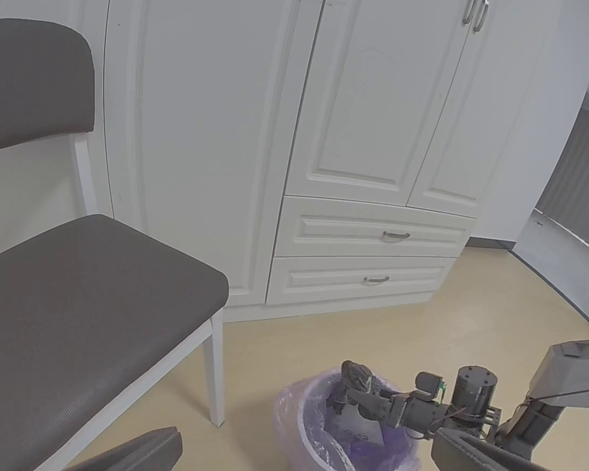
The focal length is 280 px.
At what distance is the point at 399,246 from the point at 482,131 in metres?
0.475

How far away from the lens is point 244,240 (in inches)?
28.80

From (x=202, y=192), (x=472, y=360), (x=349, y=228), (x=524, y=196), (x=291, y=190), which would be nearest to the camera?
(x=202, y=192)

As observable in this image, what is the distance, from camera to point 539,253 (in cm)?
241.8

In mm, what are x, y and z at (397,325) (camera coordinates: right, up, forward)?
(406, -343, 1011)

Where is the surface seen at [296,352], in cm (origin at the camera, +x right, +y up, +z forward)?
(0.3, -36.1, 81.1)

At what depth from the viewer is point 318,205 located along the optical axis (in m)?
0.748

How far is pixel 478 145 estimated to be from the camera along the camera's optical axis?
80.6cm

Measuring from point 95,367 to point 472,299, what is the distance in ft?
5.258

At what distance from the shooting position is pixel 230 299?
81.9cm

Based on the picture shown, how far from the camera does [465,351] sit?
93.6 centimetres

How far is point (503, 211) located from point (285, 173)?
82.08 inches

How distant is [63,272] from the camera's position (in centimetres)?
32.7

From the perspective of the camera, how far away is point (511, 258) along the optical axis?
2058mm

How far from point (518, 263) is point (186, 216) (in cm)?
260.5

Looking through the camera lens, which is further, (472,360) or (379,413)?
(472,360)

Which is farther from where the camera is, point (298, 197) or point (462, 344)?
point (462, 344)

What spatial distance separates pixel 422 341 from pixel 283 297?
1.880 ft

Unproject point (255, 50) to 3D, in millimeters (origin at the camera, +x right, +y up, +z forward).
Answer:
(-79, 375, 521)

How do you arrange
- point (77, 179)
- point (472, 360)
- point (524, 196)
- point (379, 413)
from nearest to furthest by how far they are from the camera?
1. point (379, 413)
2. point (77, 179)
3. point (472, 360)
4. point (524, 196)

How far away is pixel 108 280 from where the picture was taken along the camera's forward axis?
333mm

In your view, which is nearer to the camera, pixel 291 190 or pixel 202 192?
pixel 202 192

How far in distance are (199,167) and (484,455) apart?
64.7 centimetres
